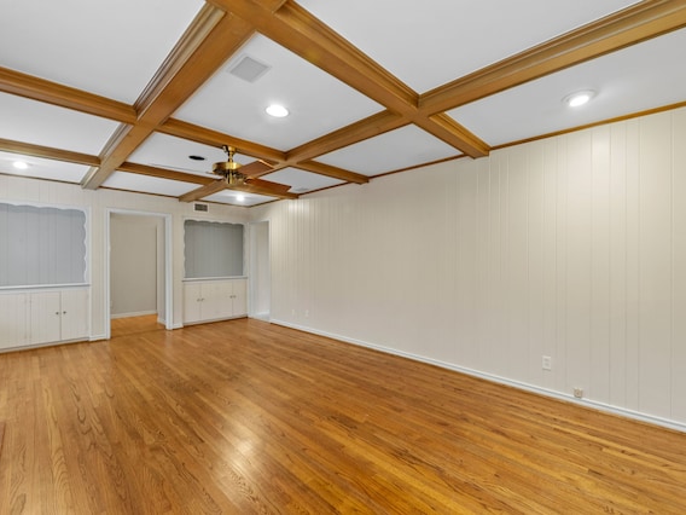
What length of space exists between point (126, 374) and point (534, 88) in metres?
4.80

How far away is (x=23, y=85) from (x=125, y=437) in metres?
2.54

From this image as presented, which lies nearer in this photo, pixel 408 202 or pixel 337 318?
pixel 408 202

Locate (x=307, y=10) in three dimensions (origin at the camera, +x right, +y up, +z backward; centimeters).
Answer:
(-17, 121, -151)

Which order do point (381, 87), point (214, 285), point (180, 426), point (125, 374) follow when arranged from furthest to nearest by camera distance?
point (214, 285), point (125, 374), point (180, 426), point (381, 87)

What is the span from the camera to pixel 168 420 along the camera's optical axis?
2549mm

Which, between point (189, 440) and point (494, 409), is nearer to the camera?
point (189, 440)

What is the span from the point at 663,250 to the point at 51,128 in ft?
17.8

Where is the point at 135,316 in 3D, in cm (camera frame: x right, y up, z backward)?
(-488, -139, -737)

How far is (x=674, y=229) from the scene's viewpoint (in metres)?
2.36

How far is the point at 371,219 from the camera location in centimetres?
455

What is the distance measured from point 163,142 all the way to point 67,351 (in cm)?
360

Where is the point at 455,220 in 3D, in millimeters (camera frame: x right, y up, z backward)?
(1327, 430, -3604)

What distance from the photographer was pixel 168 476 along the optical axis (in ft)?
6.19

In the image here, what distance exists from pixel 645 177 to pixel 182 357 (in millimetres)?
5315

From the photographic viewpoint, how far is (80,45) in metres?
1.78

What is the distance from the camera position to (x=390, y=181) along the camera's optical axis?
169 inches

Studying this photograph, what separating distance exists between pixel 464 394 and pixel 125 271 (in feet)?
25.3

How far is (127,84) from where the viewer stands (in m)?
2.20

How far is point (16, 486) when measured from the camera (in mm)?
1817

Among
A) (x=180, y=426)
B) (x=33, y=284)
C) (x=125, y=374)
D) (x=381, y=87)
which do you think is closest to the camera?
(x=381, y=87)

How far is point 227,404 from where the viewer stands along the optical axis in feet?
9.30

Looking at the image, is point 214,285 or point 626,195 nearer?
point 626,195
